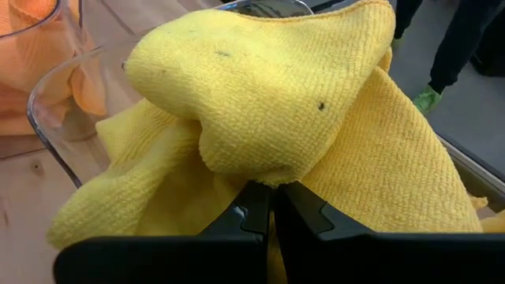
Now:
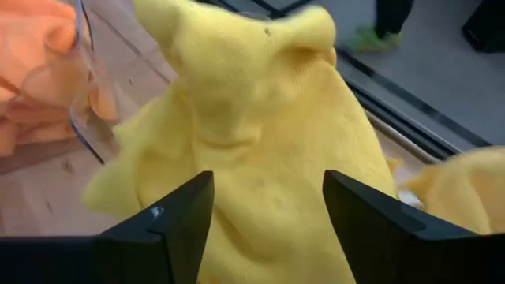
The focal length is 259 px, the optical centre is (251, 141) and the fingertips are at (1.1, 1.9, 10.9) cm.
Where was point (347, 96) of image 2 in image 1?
[403, 104]
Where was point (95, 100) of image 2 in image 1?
[79, 89]
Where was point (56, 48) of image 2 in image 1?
[26, 12]
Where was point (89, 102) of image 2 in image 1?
[71, 90]
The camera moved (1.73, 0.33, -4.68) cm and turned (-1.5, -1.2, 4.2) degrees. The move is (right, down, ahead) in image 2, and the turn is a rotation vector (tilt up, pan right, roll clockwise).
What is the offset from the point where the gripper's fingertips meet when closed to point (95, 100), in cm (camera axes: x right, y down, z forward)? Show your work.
Match in image 1: (79, 89)
Lens distortion: small
Corrected for the turn = (79, 89) rotated by (1.5, 1.2, -4.2) degrees = (82, 95)
Parallax in x = 82 - 95 = -13 px
Pixels from centre = 82 - 251 = -169 px
Depth = (focal length * move right - pixels from centre * move ahead) / parallax = (259 * 1.73 - (-169) * (-4.68)) / (-13) = (448.07 - 790.92) / (-13) = -342.85 / (-13) = 26.4 cm
Right of the camera ~ -16.1 cm
Down from the camera ~ -4.2 cm
From the fingertips = (right, down, depth) - fingertips = (-16.1, -4.2, 26.4) - (1.1, 1.9, 10.9) = (-17.2, -6.1, 15.5) cm
Between the fingers? no
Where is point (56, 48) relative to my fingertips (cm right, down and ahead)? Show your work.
Match in image 1: (26, 12)
Lens distortion: small
Corrected for the turn = (26, 12) rotated by (1.5, 1.2, -4.2) degrees = (24, 23)
Parallax in x = 24 - 56 = -32 px
Pixels from centre = 24 - 251 = -227 px
Depth = (focal length * move right - pixels from centre * move ahead) / parallax = (259 * 1.73 - (-227) * (-4.68)) / (-32) = (448.07 - 1062.36) / (-32) = -614.29 / (-32) = 19.2 cm
Right of the camera ~ -14.8 cm
Down from the camera ~ -7.0 cm
From the fingertips = (right, down, depth) - fingertips = (-14.8, -7.0, 19.2) - (1.1, 1.9, 10.9) = (-15.9, -8.9, 8.3) cm
Between the fingers? no
